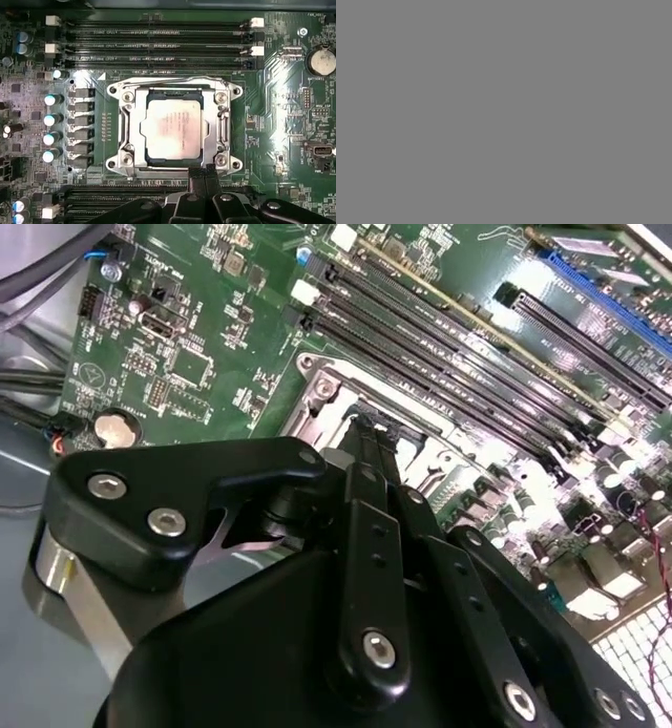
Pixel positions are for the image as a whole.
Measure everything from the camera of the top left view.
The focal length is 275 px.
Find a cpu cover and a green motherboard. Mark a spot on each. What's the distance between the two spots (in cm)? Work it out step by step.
Cpu cover: at (128, 131), depth ≈ 20.2 cm
Green motherboard: at (292, 111), depth ≈ 21.0 cm
Offset across the image ≈ 12.5 cm
Depth offset = 21.0 - 20.2 = 0.8 cm
Straight-line distance = sqrt(offset across the image^2 + depth offset^2) = sqrt(12.5^2 + 0.8^2) = 12.5 cm
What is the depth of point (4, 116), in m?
0.205
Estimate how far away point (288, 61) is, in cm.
21.2
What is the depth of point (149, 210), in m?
0.099
